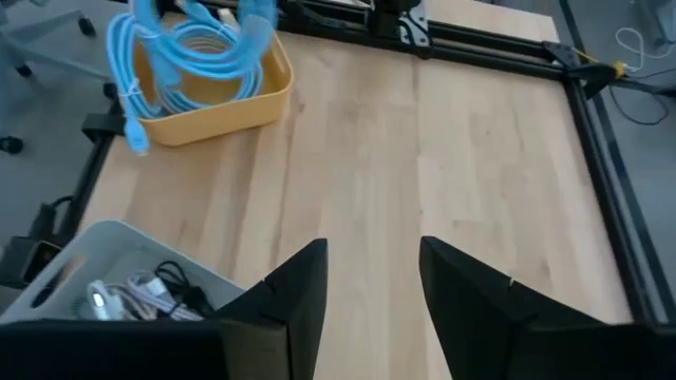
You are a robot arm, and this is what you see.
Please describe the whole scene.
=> A light wooden tabletop with a black frame along its edges is seen from above, with two black gripper fingers in the foreground. A yellow-orange bin at the upper left holds coiled light blue cables, and a pale grey bin at the lower left holds white and black cables. Most of the rest of the table is bare, and a grey floor is visible around it.
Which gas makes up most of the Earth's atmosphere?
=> Nitrogen makes up most of the Earth's atmosphere.
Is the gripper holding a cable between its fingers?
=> No, there is nothing between the gripper's fingers.
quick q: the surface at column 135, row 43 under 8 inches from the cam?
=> nope
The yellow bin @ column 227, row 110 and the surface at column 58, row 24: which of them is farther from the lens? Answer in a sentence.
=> Between the yellow bin @ column 227, row 110 and the surface at column 58, row 24, the object deeper in the scene is the surface at column 58, row 24.
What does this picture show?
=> It shows a robot gripper's view of a wooden table with two bins of cables on it.
